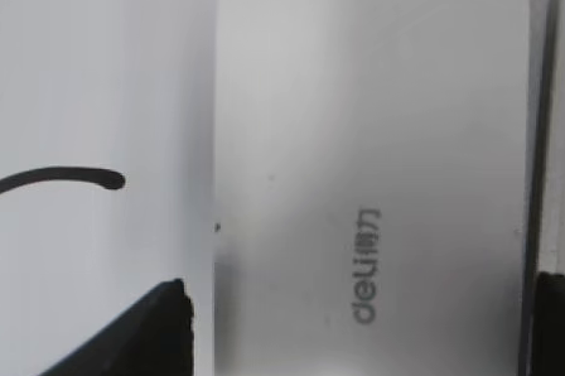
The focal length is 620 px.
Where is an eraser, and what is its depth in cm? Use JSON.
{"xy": [368, 162], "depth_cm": 12.8}
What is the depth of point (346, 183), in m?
0.128
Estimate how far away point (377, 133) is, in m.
0.127
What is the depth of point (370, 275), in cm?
12.8
